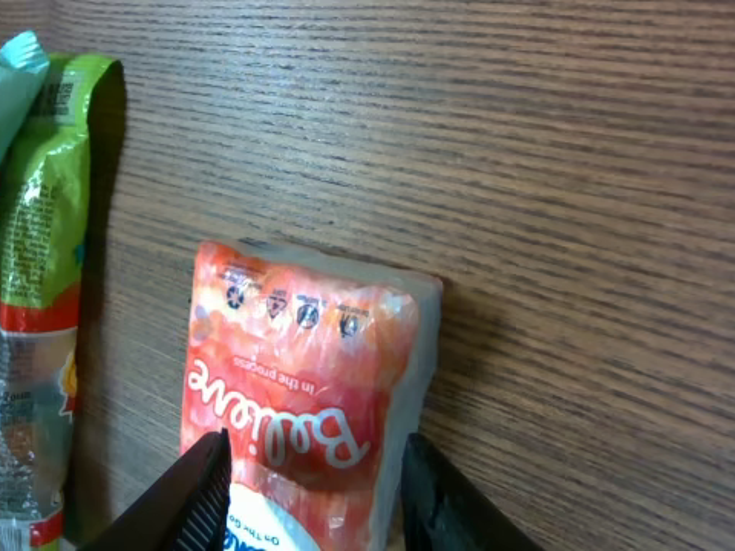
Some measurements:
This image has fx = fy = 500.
3D dist the spot at pixel [496, 130] to the spot at pixel [20, 95] - 13.9 cm.
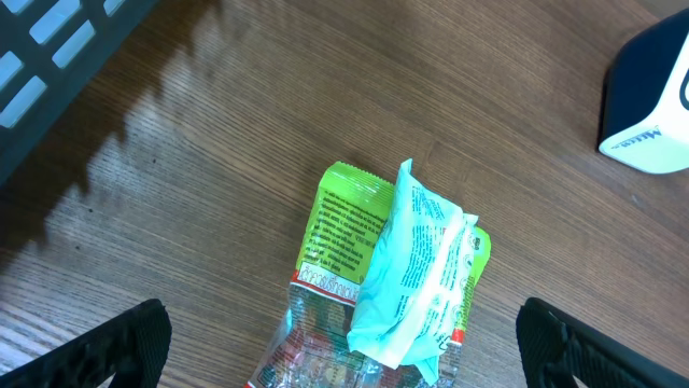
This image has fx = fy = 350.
3D dist the spot at pixel [121, 68] to the spot at pixel [511, 246] - 31.0 cm.
